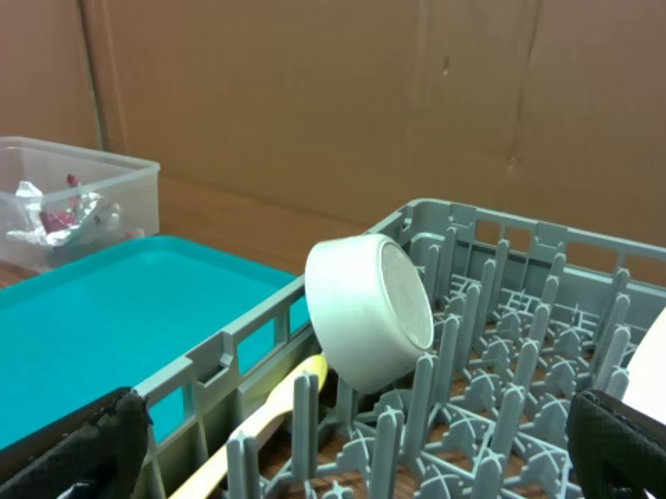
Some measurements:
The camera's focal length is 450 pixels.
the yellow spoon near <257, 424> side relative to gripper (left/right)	left
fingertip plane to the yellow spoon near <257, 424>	12.9 cm
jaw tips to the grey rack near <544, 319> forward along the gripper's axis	25.5 cm
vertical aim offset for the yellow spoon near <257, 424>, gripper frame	13.8 cm down
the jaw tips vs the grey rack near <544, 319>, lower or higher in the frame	lower
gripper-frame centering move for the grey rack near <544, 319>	16.0 cm right; 14.6 cm down
